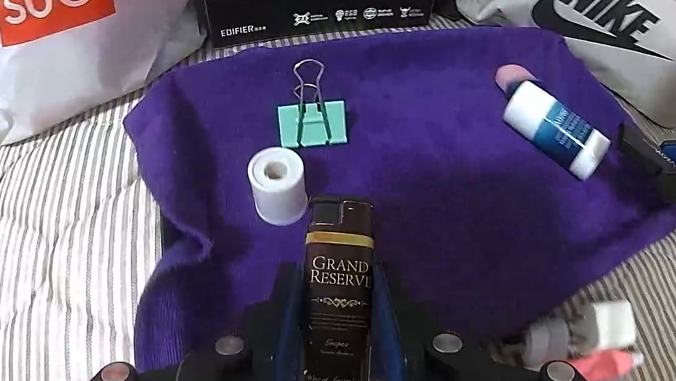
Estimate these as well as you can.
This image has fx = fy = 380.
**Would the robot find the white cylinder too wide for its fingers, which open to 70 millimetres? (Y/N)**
N.

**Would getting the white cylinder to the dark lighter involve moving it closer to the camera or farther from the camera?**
Closer.

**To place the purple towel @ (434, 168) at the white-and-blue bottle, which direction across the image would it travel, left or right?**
Right.

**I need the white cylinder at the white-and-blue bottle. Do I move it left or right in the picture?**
Right.

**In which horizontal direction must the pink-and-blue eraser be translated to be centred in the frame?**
Left.

